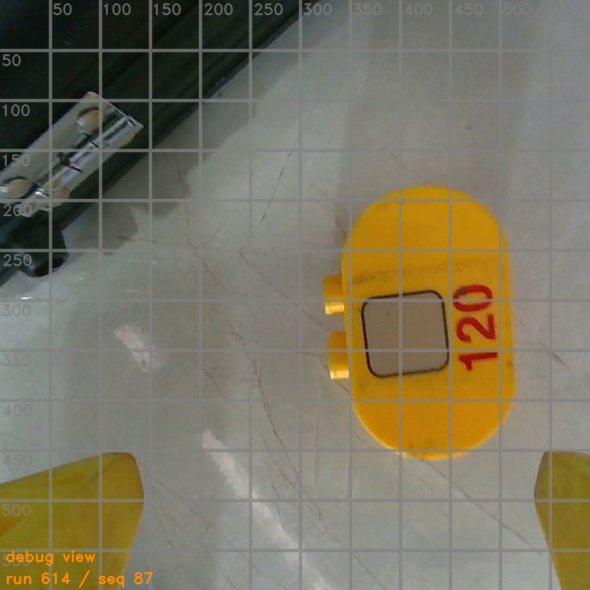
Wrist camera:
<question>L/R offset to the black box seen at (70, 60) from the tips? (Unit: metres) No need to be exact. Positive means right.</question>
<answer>-0.05</answer>
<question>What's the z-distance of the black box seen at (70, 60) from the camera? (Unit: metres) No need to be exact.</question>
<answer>0.08</answer>
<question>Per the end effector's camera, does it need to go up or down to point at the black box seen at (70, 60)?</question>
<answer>up</answer>
